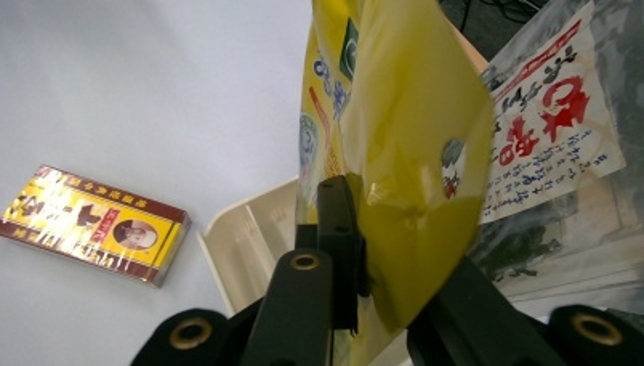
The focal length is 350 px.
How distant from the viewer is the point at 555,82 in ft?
0.540

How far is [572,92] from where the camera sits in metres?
0.151

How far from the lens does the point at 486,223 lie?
6.91 inches

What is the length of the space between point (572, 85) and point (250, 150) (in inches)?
10.13

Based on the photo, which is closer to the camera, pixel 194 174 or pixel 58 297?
pixel 58 297

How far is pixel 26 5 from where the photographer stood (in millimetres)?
362

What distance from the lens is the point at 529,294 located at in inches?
5.71

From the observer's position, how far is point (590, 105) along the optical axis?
5.51 inches

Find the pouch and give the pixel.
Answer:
(402, 148)

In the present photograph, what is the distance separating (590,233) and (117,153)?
1.118 feet

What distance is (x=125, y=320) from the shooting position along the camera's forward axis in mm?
259

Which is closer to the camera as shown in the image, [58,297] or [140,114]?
[58,297]

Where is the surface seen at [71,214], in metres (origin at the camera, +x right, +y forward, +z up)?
(-0.188, 0.261, -0.023)

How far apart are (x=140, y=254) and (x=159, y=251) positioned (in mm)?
13

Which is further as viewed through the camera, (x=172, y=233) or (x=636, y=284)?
(x=172, y=233)

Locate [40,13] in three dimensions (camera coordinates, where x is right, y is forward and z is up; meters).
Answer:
(-0.293, 0.361, 0.176)

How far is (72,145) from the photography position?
308 mm

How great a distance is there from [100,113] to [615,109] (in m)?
0.377
